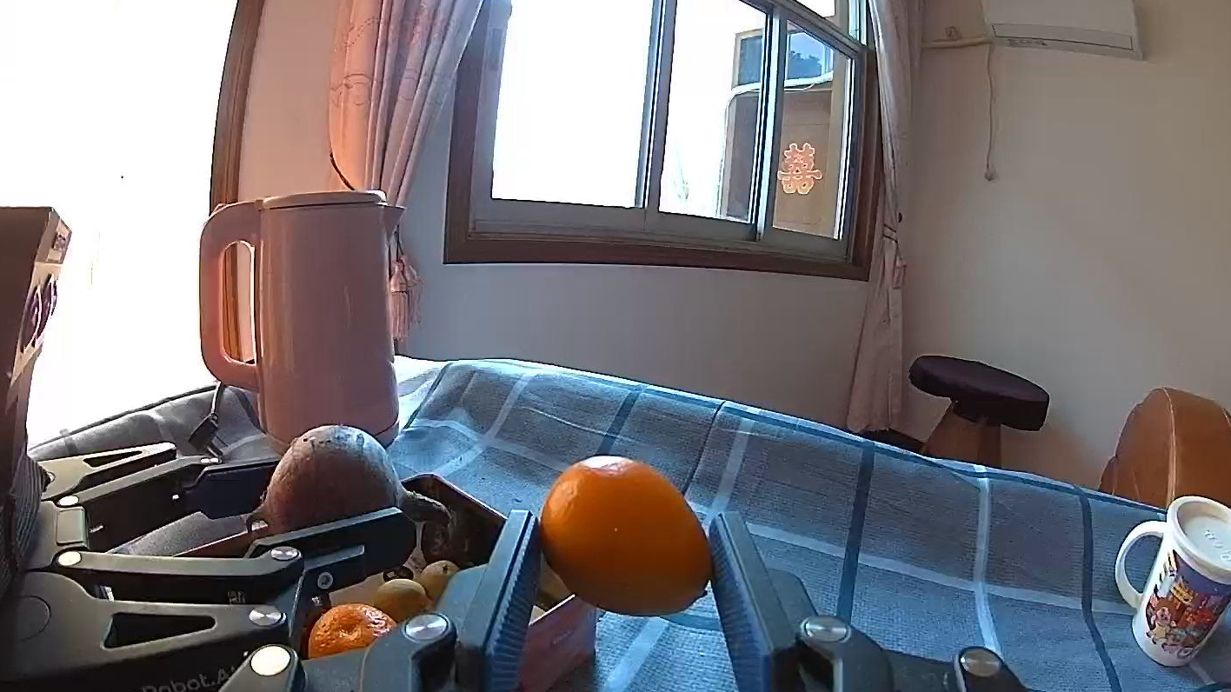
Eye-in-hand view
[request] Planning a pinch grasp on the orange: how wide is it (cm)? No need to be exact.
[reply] 4
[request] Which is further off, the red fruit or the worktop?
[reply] worktop
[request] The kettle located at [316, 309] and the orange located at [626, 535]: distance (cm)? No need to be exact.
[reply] 40
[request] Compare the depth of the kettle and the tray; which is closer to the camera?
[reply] tray
